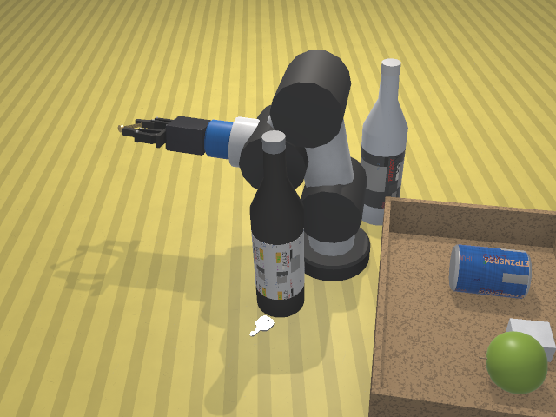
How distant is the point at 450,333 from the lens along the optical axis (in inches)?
32.92

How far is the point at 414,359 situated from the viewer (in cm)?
80.2

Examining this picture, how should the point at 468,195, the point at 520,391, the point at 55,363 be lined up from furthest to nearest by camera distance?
the point at 468,195 → the point at 55,363 → the point at 520,391

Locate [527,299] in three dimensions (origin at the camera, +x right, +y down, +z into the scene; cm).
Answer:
(39.1, 14.2, 88.4)

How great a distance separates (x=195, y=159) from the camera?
1242 mm

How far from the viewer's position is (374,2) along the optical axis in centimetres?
203.1

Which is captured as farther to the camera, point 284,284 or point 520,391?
point 284,284

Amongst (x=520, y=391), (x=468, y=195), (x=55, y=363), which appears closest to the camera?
(x=520, y=391)

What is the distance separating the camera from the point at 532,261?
949mm

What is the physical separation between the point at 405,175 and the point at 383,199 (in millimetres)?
187

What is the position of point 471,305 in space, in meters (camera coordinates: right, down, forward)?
(0.300, 0.151, 0.878)

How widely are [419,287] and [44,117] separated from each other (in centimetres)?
102.2

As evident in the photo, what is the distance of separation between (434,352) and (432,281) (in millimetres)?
145

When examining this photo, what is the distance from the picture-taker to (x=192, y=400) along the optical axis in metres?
0.764

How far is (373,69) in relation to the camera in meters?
1.582

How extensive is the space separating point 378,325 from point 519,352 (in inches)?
7.02

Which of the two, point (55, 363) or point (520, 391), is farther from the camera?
point (55, 363)

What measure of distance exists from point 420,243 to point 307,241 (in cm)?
20.2

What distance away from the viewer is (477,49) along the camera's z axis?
5.475 feet

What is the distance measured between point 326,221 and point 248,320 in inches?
7.63

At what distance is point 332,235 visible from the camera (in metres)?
0.882

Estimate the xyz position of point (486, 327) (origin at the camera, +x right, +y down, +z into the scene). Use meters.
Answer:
(0.310, 0.178, 0.842)

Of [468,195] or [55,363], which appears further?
[468,195]
